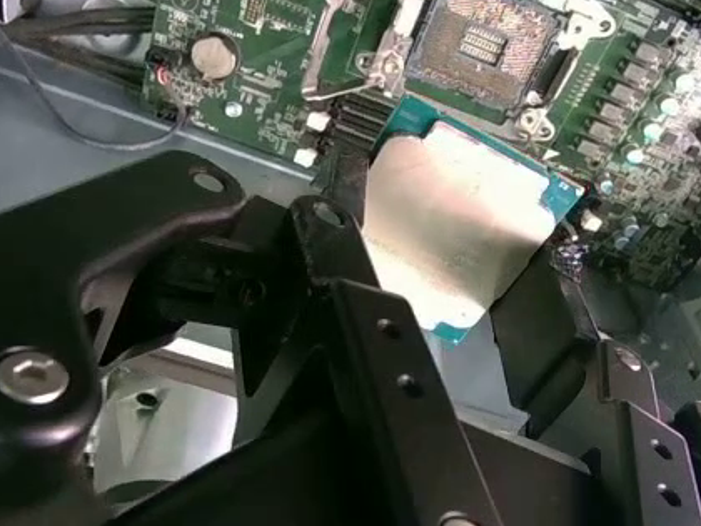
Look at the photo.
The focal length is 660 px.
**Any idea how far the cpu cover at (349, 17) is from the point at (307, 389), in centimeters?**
24.4 centimeters

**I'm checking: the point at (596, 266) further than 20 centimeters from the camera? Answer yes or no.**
yes

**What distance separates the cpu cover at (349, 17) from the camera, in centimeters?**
29.7 centimeters

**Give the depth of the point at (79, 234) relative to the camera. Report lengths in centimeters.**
8.4 centimeters

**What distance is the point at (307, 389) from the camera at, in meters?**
0.089 meters

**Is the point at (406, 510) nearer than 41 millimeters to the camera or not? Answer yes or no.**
no

